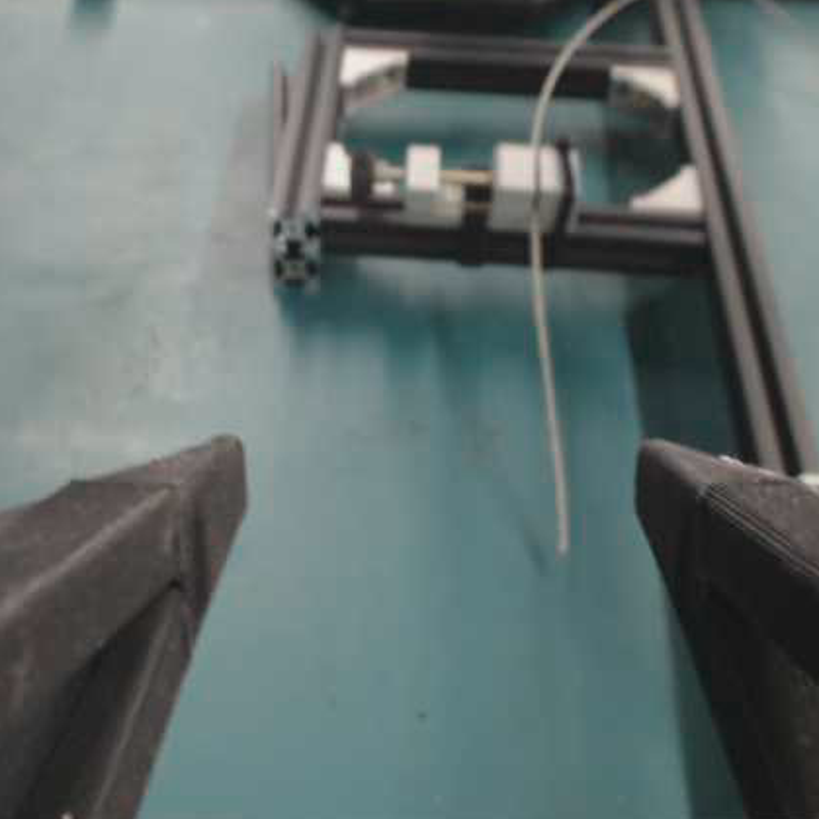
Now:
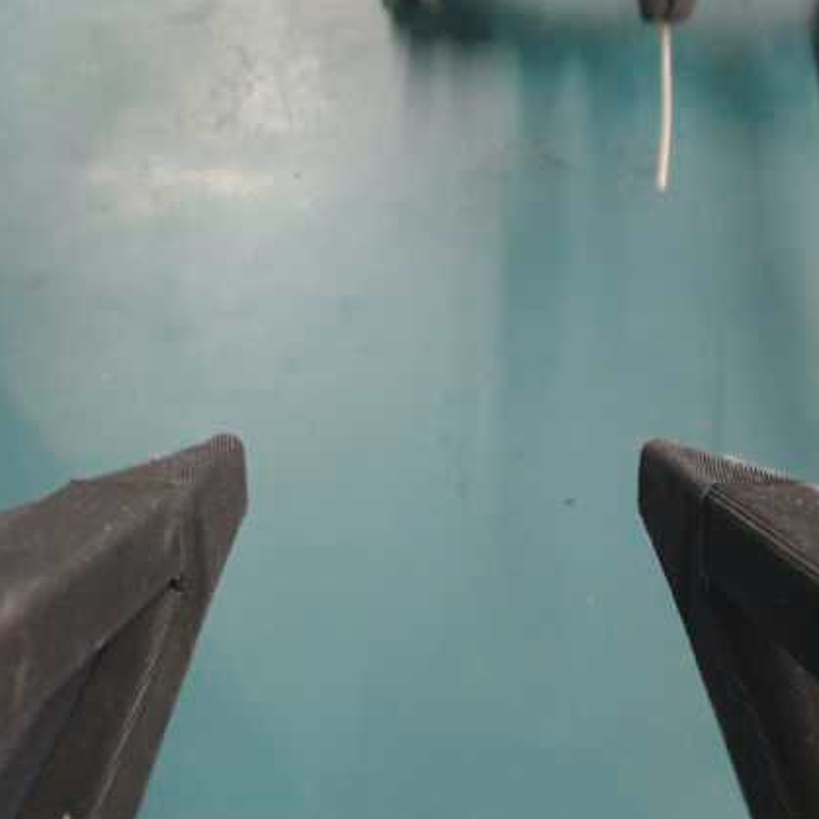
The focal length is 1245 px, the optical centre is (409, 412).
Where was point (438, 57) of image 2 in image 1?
[318, 339]
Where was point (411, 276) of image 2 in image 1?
[294, 524]
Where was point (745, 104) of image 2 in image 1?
[572, 379]
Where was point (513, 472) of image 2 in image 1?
[379, 690]
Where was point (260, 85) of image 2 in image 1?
[167, 362]
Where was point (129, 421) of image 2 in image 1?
hidden
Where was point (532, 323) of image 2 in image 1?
[396, 563]
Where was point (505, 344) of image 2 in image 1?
[373, 582]
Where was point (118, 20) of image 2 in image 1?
[44, 306]
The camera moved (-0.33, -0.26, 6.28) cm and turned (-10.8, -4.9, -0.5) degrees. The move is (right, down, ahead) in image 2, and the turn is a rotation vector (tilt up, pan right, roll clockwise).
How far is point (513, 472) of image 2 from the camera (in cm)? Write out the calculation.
In image 1: (379, 690)
Lens distortion: small
With the camera's turn undone = (379, 690) rotated by (10.8, 4.9, 0.5) degrees = (484, 451)
Disparity in x = 484 - 513 = -29 px
Pixels from centre = 484 - 409 = 75 px
Depth = (focal length × move right - pixels from centre × move ahead) / disparity = (1245 × (-0.33) - 75 × 6.28) / (-29) = (-410.85 - 471) / (-29) = -881.85 / (-29) = 30.4 cm
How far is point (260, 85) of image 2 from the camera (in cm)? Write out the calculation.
In image 1: (167, 362)
Lens distortion: small
With the camera's turn undone = (167, 362) rotated by (10.8, 4.9, 0.5) degrees = (273, 123)
Disparity in y = 123 - 85 = 38 px
Pixels from centre = 123 - 412 = -289 px
Depth = (focal length × move down - pixels from centre × move ahead) / disparity = (1245 × (-0.26) - (-289) × 6.28) / 38 = (-323.7 - (-1814.92)) / 38 = 1491.22 / 38 = 39.2 cm
